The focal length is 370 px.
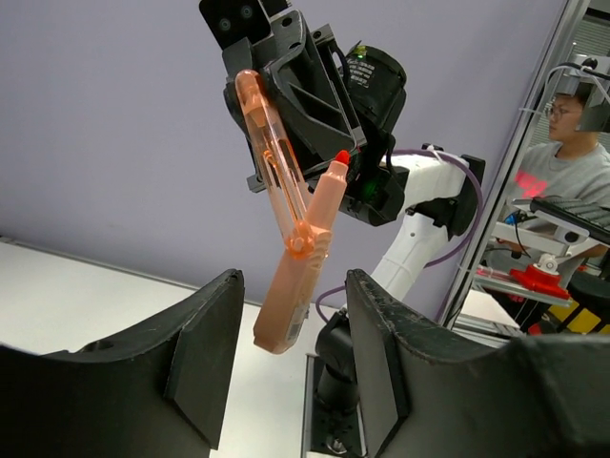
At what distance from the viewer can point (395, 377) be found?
2.64 inches

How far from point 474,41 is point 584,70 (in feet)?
0.609

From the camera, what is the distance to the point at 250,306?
78.2 centimetres

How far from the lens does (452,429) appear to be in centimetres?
4.9

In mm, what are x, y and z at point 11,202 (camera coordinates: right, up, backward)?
(-647, 69, -807)

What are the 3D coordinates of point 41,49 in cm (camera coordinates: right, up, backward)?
(-50.8, 35.3, -70.4)

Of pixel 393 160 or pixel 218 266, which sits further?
pixel 218 266

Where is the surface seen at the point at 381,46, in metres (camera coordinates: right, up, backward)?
(0.136, 0.346, -0.682)

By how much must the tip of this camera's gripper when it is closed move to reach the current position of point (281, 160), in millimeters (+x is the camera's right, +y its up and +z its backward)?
(-4, 44, 6)

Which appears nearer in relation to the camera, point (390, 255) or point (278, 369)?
point (390, 255)

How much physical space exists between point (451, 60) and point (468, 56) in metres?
0.031

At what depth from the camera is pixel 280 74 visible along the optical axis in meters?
0.170

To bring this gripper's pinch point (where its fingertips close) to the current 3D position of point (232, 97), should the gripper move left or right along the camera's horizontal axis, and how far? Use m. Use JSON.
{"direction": "left", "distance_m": 0.026}

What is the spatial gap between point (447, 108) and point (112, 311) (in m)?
0.718

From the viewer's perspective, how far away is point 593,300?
172.6 centimetres

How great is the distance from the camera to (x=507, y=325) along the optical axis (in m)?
1.023

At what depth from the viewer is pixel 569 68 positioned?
629 millimetres

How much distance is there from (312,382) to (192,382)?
55.9 cm

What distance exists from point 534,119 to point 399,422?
0.778 m

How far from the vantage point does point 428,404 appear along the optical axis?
0.181ft

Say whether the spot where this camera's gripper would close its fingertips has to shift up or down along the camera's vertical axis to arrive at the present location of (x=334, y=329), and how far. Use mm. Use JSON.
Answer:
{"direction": "down", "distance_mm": 117}

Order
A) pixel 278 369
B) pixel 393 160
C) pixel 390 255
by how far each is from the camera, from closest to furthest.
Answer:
pixel 393 160 < pixel 390 255 < pixel 278 369

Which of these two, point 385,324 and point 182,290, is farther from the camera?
point 182,290

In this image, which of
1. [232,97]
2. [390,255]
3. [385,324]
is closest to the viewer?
[385,324]

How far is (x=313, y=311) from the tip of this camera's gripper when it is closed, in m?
0.691

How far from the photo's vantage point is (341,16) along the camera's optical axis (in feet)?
2.189

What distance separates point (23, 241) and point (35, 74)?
36.0 cm
